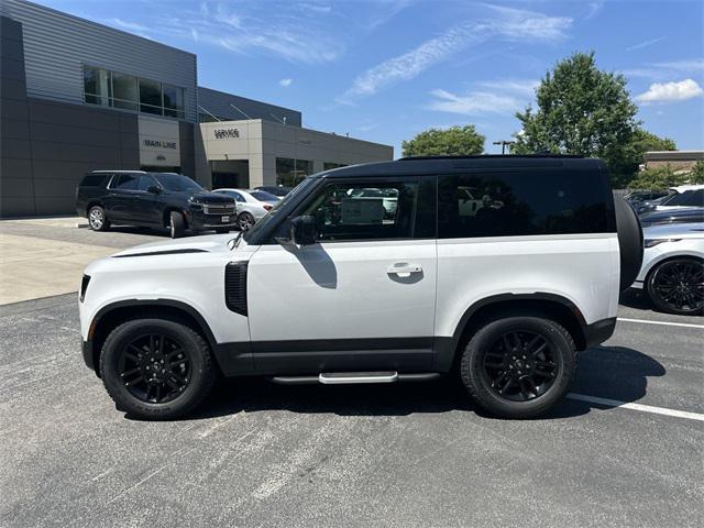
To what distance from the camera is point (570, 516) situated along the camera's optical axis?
265cm

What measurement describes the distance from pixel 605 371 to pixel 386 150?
49148 millimetres

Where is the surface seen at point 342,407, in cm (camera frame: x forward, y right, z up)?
(400, -7, -113)

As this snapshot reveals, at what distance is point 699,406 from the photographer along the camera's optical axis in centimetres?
401

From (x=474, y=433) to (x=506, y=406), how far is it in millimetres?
361

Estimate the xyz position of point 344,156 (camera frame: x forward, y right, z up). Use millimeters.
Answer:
(43375, -609, 9131)

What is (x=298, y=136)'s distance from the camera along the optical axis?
3544 cm

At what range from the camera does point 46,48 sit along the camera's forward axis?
24.0m

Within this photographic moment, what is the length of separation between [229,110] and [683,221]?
1441 inches

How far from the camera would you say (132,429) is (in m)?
3.68

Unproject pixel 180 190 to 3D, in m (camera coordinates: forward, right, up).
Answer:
(15.27, -5.13, 2.19)

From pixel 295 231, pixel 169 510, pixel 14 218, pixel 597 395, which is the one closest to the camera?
pixel 169 510

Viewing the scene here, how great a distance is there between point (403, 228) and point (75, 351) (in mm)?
3910

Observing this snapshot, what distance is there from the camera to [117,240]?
14.6 metres

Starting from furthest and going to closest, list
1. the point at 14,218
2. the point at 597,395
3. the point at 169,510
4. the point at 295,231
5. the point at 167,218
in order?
the point at 14,218 → the point at 167,218 → the point at 597,395 → the point at 295,231 → the point at 169,510

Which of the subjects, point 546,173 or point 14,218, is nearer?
point 546,173

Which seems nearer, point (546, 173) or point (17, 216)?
point (546, 173)

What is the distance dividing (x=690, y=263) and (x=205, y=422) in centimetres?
662

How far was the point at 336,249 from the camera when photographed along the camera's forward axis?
12.0 feet

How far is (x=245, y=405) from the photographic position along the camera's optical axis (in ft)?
13.3

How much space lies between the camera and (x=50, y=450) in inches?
133

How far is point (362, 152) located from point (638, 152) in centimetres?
2260

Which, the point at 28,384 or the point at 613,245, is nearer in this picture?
the point at 613,245
